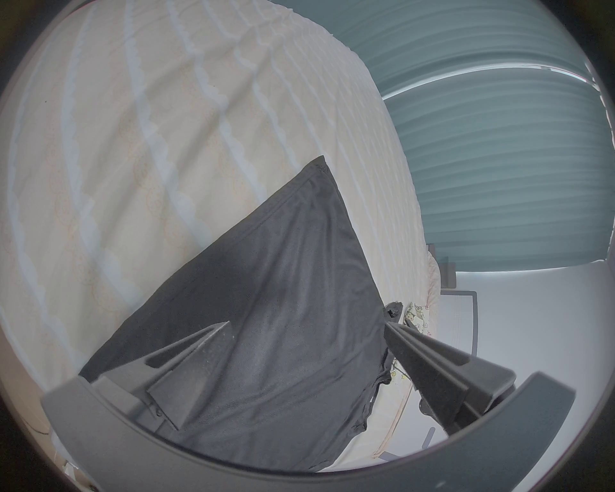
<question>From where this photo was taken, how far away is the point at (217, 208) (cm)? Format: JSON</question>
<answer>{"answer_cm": 14.0}</answer>
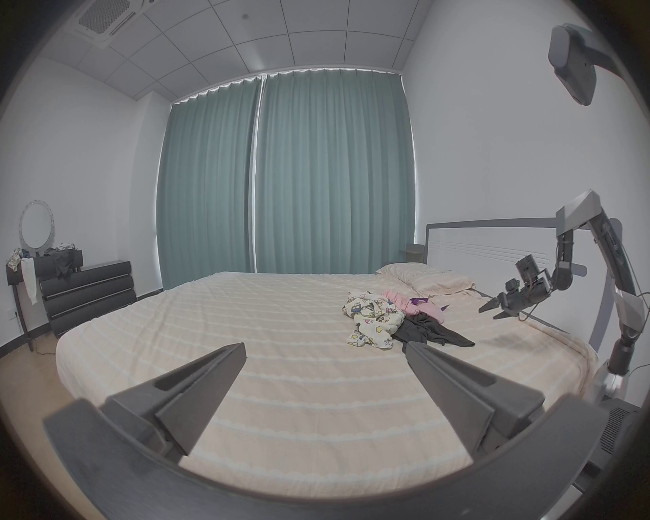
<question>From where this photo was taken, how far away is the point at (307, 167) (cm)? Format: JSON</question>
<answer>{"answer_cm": 174.5}</answer>
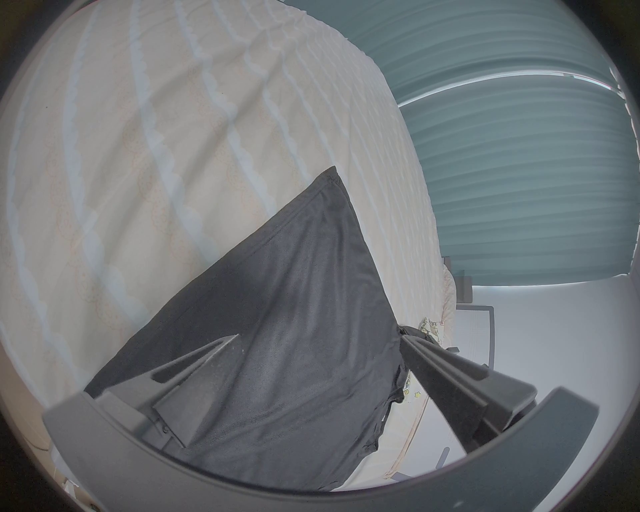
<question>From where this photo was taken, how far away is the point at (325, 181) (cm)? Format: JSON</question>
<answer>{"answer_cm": 23.4}</answer>
